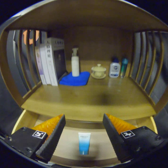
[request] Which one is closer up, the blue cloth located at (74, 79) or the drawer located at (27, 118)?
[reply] The drawer
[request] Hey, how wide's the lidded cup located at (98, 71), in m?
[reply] ~0.077 meters
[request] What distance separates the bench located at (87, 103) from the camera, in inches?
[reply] ~9.9 inches
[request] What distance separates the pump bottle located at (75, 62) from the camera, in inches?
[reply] ~15.8 inches
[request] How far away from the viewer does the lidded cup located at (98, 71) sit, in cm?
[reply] ~38.8 centimeters
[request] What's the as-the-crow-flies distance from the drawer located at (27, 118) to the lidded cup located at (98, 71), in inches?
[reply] ~17.1 inches
